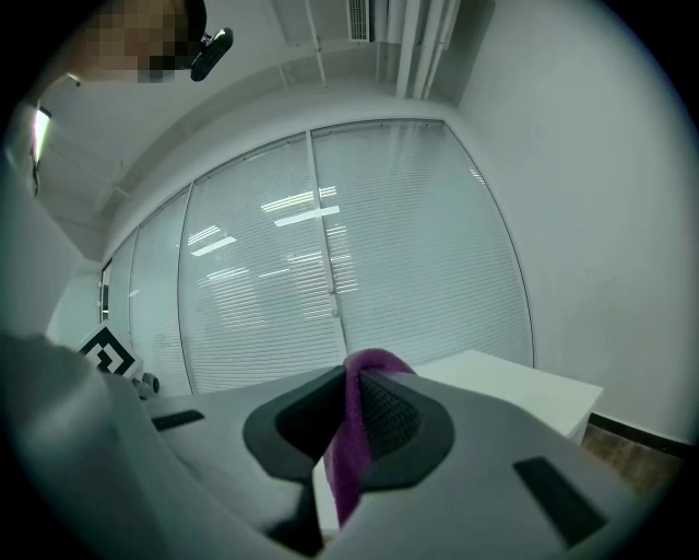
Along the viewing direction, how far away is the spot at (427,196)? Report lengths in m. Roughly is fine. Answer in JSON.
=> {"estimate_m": 0.80}
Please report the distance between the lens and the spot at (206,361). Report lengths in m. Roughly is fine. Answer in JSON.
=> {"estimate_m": 0.76}
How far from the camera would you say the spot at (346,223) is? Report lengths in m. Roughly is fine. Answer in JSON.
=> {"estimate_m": 0.82}
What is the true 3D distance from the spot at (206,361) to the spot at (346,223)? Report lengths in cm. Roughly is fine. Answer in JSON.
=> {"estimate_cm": 116}
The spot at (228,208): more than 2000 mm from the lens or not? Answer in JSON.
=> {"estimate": false}
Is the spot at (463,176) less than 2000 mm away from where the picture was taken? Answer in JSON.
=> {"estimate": true}
